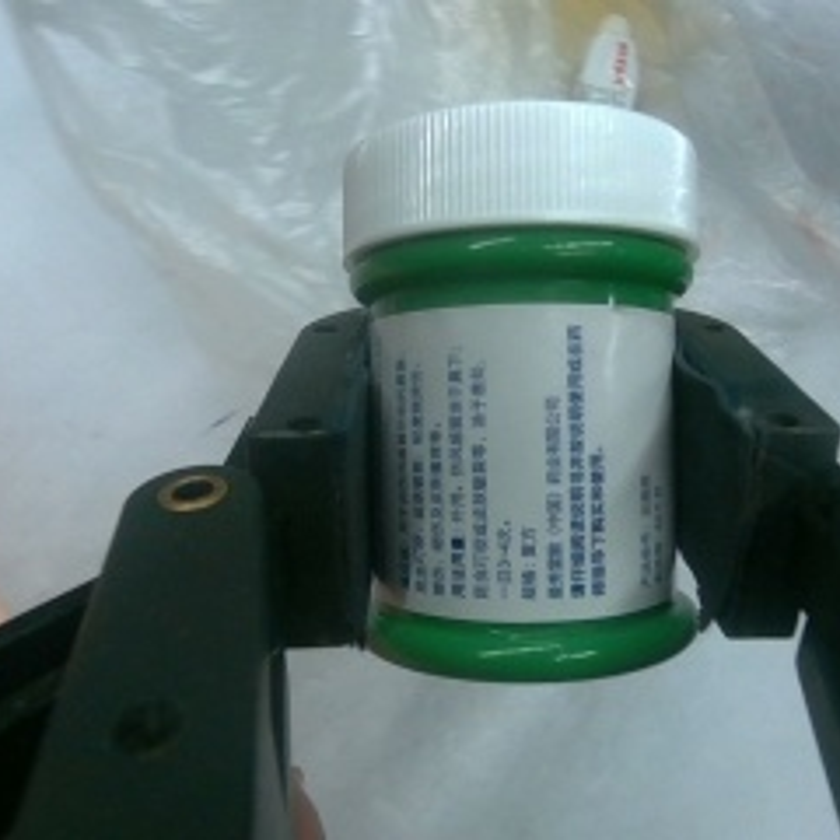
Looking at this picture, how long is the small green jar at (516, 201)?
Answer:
It's 6.4cm long.
